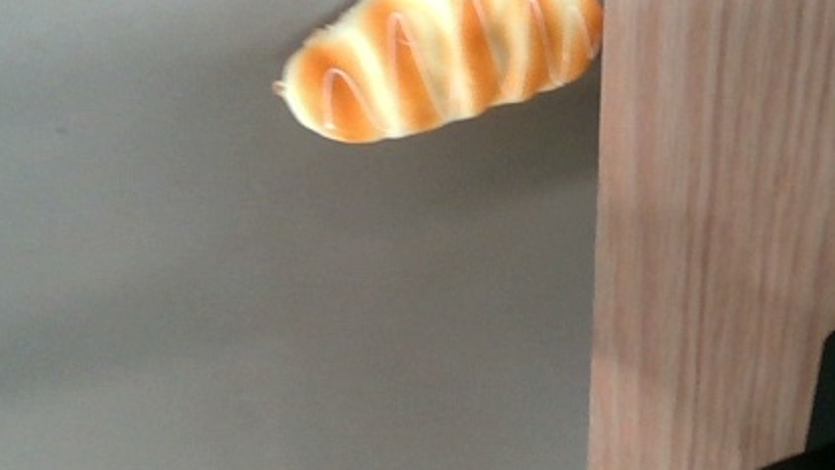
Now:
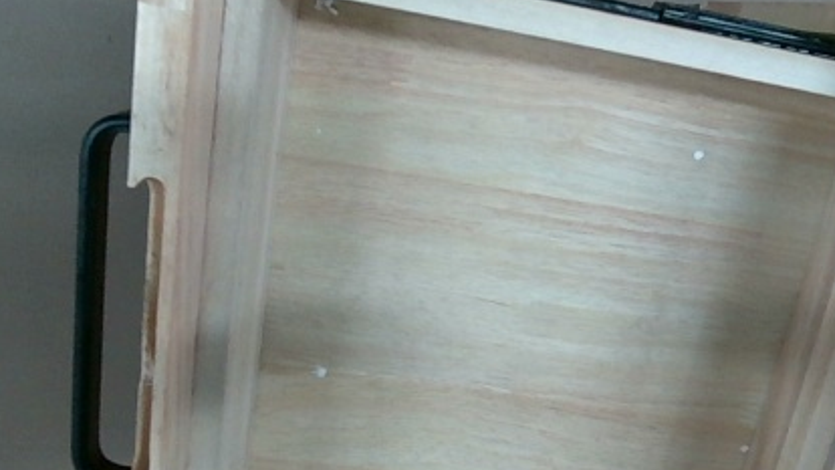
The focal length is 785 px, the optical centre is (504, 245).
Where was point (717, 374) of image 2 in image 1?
out of view
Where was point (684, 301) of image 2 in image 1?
out of view
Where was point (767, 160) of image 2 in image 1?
out of view
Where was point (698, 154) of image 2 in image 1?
out of view
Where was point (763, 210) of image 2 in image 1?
out of view
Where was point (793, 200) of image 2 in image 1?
out of view
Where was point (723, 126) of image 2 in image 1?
out of view
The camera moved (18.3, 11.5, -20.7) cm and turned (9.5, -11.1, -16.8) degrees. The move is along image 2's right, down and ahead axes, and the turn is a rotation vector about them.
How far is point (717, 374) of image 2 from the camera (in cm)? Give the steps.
Same point in image 1: out of view, so can't triangulate
Estimated depth ≈ 41.5 cm
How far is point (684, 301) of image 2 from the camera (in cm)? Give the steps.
Same point in image 1: out of view, so can't triangulate
Estimated depth ≈ 40.0 cm
